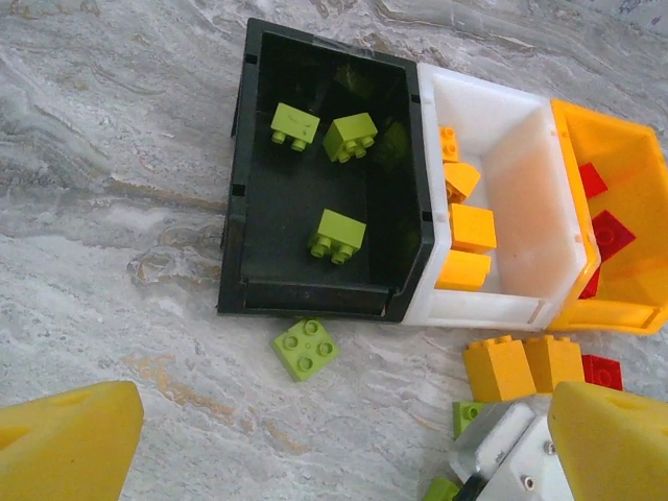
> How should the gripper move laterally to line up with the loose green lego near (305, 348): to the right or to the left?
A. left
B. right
A
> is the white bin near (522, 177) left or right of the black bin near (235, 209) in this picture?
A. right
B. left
A
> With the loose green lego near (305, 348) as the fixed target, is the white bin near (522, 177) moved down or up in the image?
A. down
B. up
A
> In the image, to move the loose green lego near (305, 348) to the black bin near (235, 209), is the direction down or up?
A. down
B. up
B
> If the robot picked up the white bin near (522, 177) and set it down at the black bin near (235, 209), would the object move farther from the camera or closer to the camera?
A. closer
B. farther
A
